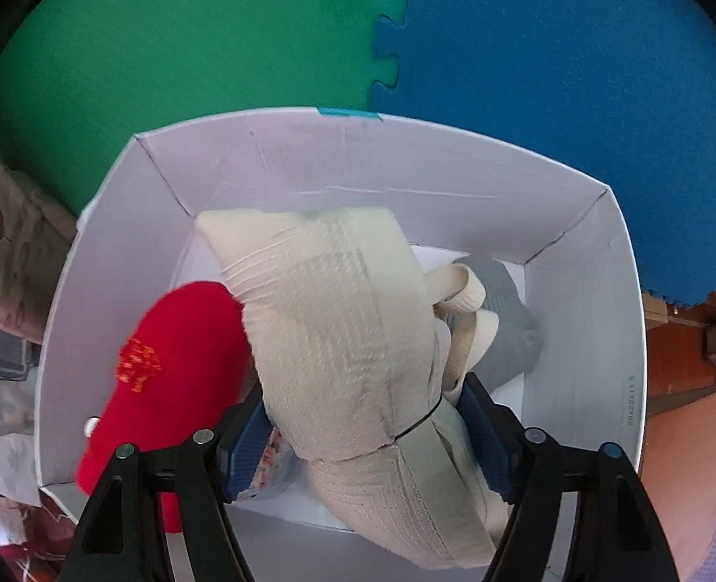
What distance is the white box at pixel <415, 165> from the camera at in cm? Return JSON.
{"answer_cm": 15.4}
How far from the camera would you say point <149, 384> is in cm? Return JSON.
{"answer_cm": 10.3}
